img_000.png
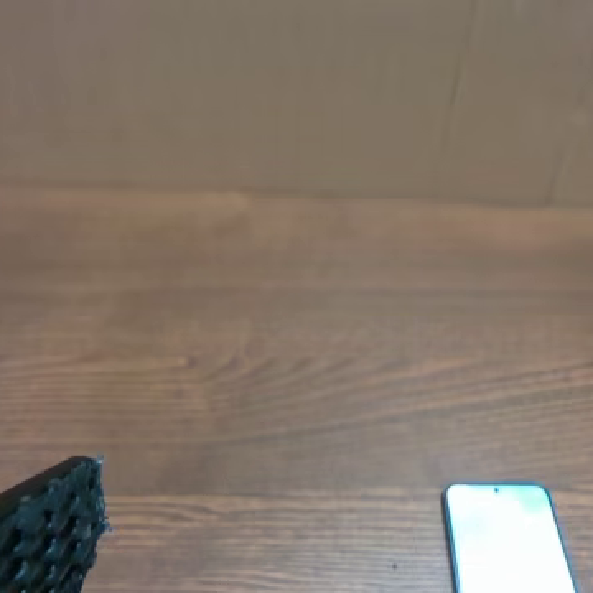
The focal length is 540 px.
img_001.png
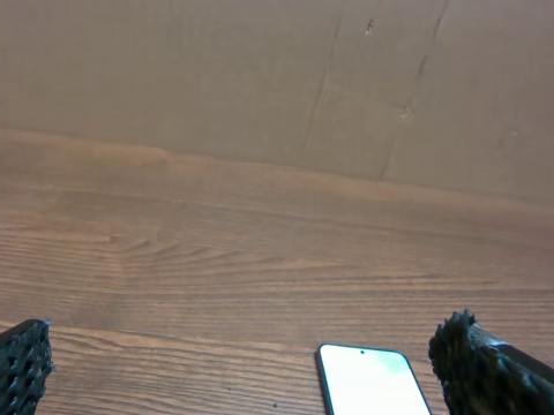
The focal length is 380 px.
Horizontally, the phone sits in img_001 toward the right.
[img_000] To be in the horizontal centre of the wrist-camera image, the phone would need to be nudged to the left.
